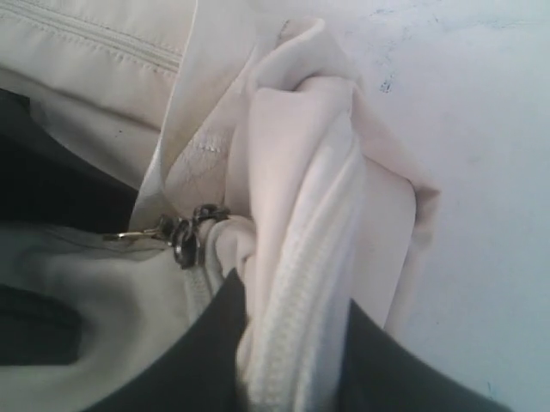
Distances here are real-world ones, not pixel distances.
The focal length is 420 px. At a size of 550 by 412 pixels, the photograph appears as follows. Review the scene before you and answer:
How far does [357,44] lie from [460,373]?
224 mm

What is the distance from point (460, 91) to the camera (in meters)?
0.29

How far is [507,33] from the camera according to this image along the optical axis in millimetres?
290

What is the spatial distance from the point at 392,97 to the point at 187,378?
26.2 cm

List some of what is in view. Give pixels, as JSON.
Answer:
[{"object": "sliders", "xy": [185, 236]}]

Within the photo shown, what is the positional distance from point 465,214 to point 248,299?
0.21m

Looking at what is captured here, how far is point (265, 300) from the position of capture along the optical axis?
0.314 ft

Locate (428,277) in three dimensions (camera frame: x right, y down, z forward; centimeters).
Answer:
(9.6, 5.5, 26.5)

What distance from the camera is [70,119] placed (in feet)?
0.83

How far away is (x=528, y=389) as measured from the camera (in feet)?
0.80

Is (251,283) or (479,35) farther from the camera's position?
(479,35)

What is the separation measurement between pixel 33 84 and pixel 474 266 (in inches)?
11.40

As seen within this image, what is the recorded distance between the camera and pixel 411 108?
11.41 inches

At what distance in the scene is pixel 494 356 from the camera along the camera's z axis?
25.1cm

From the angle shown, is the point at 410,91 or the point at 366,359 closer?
the point at 366,359

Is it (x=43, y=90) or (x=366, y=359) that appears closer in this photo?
(x=366, y=359)

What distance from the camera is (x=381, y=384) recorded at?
6.4 cm

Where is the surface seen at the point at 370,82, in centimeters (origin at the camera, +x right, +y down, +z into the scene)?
(6.7, -7.5, 29.7)
